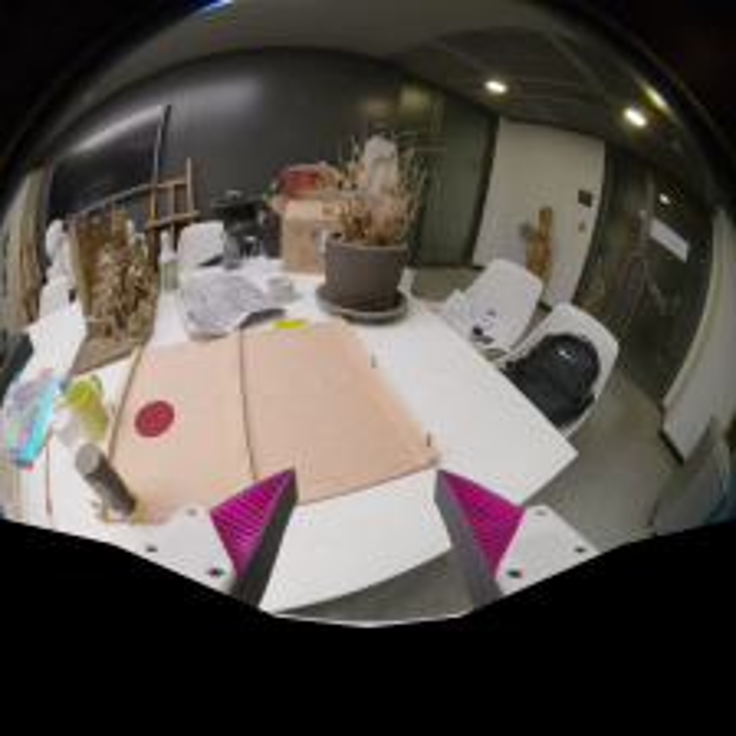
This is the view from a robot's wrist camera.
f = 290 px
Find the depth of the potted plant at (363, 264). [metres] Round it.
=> 0.68 m
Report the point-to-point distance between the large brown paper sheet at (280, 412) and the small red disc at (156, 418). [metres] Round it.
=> 0.24 m
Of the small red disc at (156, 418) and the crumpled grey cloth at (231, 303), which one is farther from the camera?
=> the crumpled grey cloth
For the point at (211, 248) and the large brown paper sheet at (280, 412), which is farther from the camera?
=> the point at (211, 248)
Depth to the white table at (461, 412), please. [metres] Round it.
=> 0.53 m
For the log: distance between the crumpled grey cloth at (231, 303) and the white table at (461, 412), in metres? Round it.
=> 0.67 m
